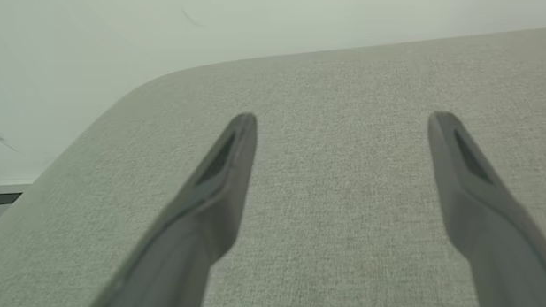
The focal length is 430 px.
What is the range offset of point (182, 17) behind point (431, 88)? 343 mm.
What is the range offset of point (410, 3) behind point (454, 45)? 176 mm.
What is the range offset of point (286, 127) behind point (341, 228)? 101 mm.
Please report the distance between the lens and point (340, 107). 366 mm.
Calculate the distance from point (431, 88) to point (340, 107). 81 mm.
